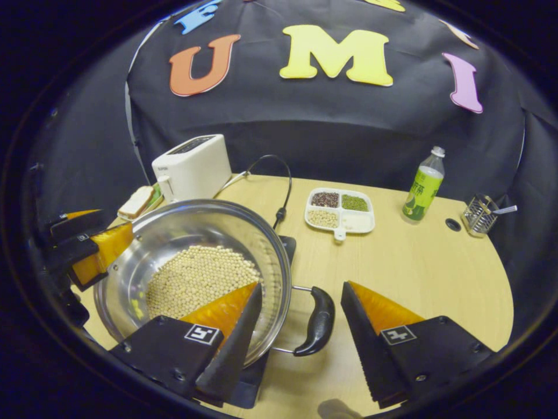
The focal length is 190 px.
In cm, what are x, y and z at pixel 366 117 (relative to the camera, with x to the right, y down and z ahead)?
(26.0, -33.0, 46.3)

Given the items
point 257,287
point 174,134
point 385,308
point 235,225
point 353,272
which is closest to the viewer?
point 385,308

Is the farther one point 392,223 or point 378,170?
point 378,170

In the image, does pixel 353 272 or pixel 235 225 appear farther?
pixel 353 272

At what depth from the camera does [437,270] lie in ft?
0.826

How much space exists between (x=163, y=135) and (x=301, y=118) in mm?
565

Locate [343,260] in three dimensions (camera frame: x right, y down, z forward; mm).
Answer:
(115, 105, 310)

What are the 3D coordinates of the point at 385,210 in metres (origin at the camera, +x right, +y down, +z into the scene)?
(0.271, 0.003, 0.418)

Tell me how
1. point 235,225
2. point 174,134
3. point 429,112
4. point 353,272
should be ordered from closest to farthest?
1. point 235,225
2. point 353,272
3. point 429,112
4. point 174,134

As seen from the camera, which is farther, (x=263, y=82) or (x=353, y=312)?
(x=263, y=82)

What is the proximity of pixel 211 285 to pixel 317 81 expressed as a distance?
2.045ft

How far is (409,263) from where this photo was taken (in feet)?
0.928

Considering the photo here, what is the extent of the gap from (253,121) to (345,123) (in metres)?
0.292

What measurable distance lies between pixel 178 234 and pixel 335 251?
278 mm

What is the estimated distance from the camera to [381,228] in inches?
14.54

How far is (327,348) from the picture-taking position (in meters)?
0.175

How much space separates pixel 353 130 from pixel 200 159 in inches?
17.83

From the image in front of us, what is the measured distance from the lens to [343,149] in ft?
1.797

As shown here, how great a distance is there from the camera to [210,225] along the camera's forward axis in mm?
261

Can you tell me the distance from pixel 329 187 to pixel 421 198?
0.835 ft

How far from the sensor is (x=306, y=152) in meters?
0.580

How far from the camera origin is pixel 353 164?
570 millimetres

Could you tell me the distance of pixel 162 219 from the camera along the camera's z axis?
0.244 metres
